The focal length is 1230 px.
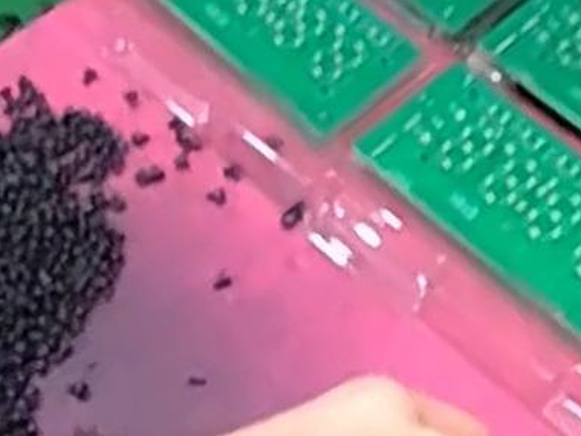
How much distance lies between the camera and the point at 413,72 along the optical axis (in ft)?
1.449

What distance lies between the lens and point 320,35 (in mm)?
450

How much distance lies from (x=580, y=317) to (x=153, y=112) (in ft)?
0.533

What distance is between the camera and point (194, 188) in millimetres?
423

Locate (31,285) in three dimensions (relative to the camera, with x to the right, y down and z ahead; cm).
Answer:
(-8.2, 2.1, 39.3)

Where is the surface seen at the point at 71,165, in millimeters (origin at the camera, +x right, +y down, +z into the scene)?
(-74, -18, 419)

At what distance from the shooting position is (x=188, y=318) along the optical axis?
39.5 centimetres

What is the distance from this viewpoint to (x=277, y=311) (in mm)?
400

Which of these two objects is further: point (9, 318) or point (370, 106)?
point (370, 106)

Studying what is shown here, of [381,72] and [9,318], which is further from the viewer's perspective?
[381,72]

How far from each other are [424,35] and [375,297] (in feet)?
0.361

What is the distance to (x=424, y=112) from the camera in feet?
1.411

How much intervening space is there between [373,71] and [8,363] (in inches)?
6.48

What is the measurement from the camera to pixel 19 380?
0.376 meters

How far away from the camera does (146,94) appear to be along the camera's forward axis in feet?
1.444

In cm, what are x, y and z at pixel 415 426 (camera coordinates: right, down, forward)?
(3.0, 4.9, 29.5)

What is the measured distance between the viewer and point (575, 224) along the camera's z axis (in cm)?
41.1

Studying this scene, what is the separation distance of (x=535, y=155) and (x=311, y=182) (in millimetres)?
79

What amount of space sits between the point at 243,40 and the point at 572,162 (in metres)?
0.125
